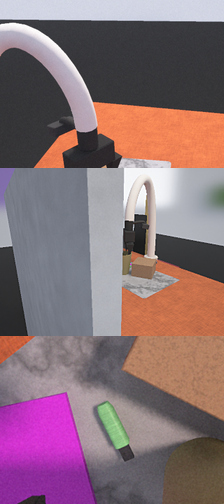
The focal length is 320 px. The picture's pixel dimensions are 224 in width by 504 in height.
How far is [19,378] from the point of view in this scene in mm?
236

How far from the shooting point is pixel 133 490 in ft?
0.837

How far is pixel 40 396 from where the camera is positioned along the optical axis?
239 mm

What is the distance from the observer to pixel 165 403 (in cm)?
23.3

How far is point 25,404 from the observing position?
235mm

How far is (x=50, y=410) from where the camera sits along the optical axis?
9.23 inches
